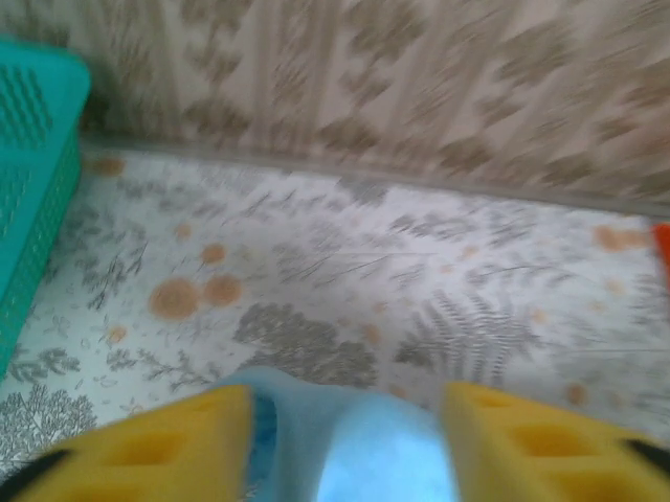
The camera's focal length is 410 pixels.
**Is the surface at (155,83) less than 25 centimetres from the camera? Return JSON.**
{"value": false}

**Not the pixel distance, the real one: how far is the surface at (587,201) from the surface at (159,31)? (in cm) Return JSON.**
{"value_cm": 53.0}

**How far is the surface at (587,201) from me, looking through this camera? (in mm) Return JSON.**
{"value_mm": 533}

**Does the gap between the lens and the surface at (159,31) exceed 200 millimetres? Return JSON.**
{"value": true}

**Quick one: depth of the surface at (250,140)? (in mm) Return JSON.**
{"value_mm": 455}

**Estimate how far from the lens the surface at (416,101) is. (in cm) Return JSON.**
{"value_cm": 40.9}

